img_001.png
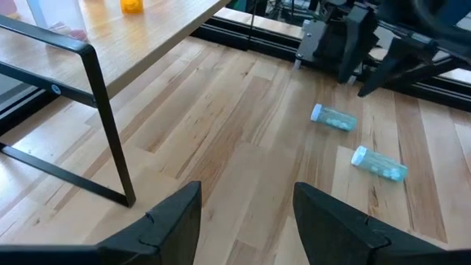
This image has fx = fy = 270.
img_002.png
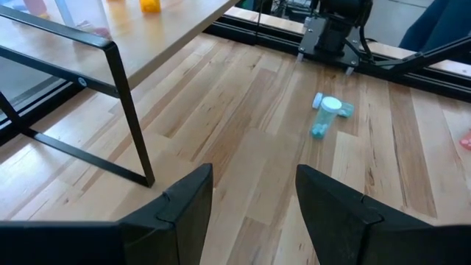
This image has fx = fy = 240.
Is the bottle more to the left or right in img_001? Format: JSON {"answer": "right"}
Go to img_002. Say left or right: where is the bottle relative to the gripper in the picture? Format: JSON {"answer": "right"}
